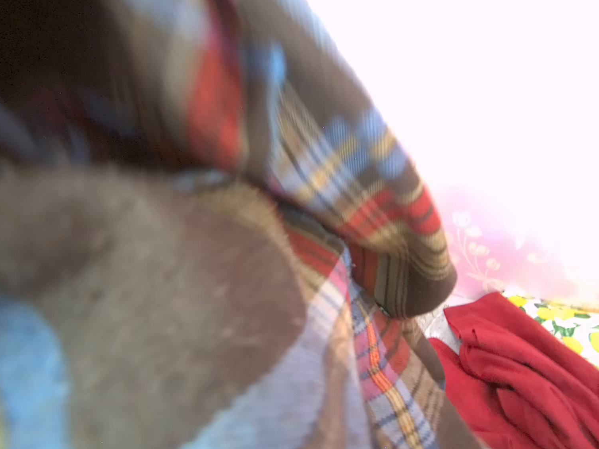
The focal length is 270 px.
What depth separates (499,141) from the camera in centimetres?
25.9

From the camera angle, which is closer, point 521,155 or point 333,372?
point 333,372

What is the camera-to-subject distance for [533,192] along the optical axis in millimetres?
268

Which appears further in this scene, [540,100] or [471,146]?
[471,146]

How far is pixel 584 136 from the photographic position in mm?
217

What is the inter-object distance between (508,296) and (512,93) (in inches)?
10.44

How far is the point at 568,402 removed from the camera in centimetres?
19.2

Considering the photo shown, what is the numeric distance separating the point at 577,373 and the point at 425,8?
34.5 centimetres

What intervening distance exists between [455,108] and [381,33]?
0.349 feet

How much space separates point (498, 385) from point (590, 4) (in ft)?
1.01

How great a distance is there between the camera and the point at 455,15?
0.728ft

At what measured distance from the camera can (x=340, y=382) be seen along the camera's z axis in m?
0.07

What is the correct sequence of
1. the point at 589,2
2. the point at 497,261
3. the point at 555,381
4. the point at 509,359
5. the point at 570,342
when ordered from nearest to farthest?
the point at 589,2
the point at 555,381
the point at 509,359
the point at 570,342
the point at 497,261

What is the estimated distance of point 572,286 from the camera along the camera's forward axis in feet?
1.00

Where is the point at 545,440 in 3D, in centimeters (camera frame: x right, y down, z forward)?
(18.6, 15.3, 18.6)

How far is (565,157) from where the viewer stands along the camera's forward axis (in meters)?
0.23

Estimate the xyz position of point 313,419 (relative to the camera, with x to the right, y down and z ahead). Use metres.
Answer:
(0.003, 0.038, 0.057)

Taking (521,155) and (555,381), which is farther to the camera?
(521,155)

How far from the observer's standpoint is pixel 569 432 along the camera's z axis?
0.17 m

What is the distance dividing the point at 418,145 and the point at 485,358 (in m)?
0.23

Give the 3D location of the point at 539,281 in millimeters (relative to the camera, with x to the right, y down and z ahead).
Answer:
(320, 71, 326)

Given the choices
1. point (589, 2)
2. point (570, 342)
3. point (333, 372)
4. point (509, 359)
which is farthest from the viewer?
point (570, 342)

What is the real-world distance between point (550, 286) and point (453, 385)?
207 mm
